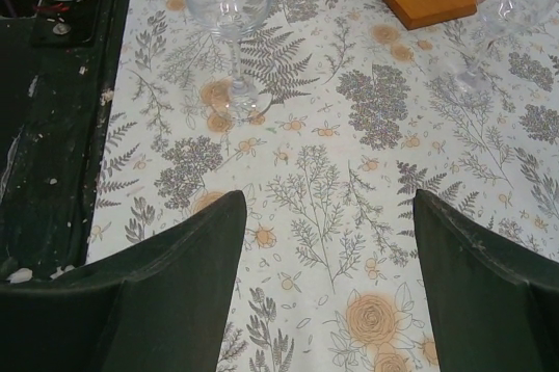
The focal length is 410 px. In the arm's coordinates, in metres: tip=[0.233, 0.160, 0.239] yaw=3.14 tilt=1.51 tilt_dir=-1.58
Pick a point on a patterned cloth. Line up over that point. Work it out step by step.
Patterned cloth: at (368, 123)
Spot straight below the gripper: (300, 336)
Error right in the image ~ 0.065 m
Error up in the image ~ 0.224 m
Image right, in the arm's axes = (cos(yaw), sin(yaw)) = (cos(3.14), sin(3.14)) = (-1.000, 0.002)
Image up, in the arm's axes = (-sin(yaw), cos(yaw)) = (-0.002, -1.000)
Move = error right * image right + error up * image up = 0.065 * (-1.000, 0.002) + 0.224 * (-0.002, -1.000) = (-0.065, -0.224) m
New position = tip + move = (0.233, 0.160) + (-0.065, -0.224) = (0.168, -0.064) m
Distance to move = sqrt((-0.065)**2 + (-0.224)**2) = 0.233 m
Lined up before moving (within 0.02 m)? 0.233 >= 0.02, so no
